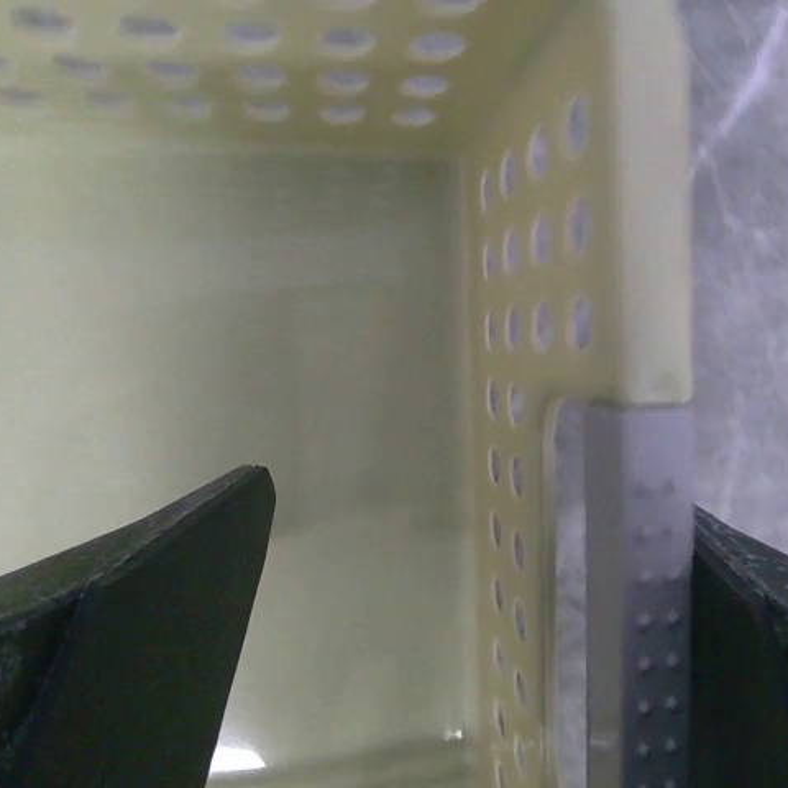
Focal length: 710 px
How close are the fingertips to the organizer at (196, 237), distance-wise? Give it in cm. 8.0 cm.
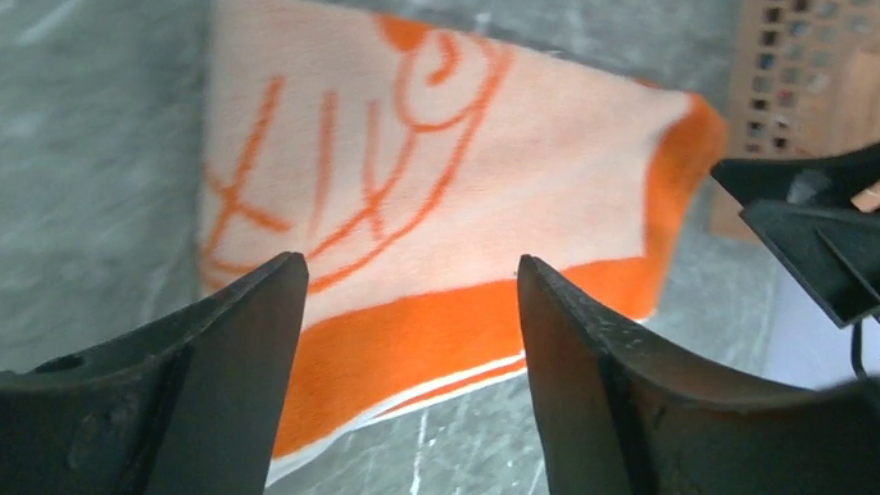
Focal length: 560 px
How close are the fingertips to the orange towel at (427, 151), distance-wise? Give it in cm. 11.2 cm.
